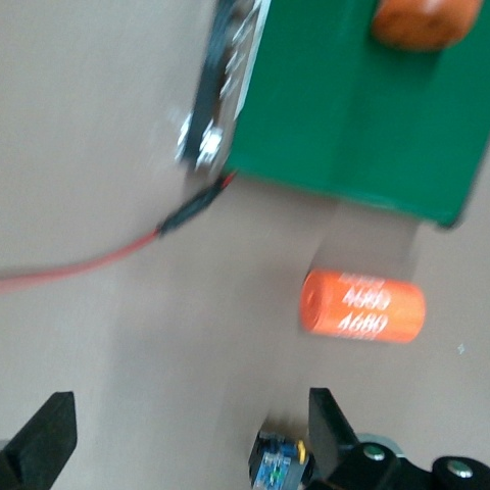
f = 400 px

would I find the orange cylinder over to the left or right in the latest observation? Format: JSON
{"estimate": "right"}
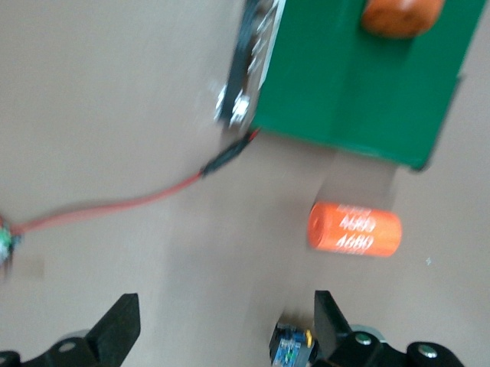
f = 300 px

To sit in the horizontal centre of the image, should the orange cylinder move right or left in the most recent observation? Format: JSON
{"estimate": "left"}
